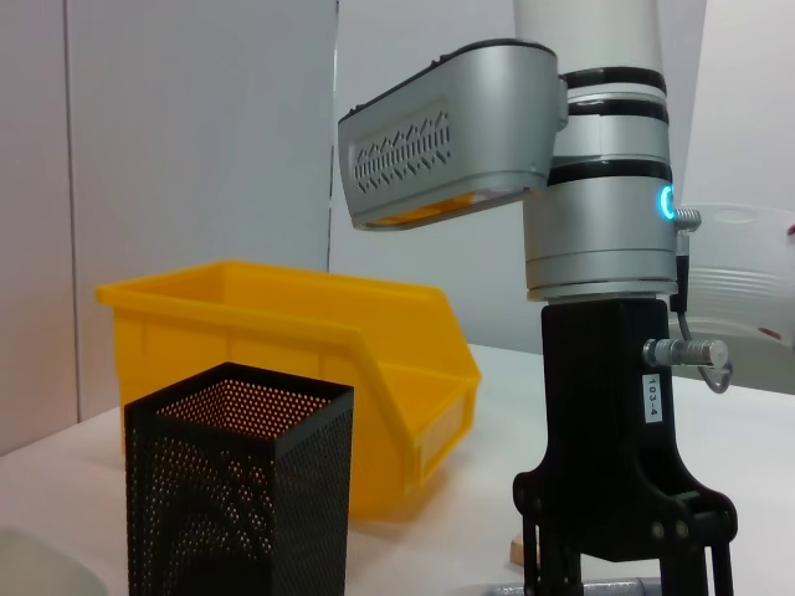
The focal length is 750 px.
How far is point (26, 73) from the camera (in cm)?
49.6
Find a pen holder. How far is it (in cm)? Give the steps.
Location: (235, 497)
Opposite edges: (126, 479), (349, 479)
Apparent span = 349 − 126 = 223 px
Actual span ≈ 9.6 cm
Depth = focal length × actual span / apparent span = 750 × 9.6 / 223 = 32.3 cm
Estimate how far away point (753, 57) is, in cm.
211.2
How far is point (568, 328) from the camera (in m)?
0.256
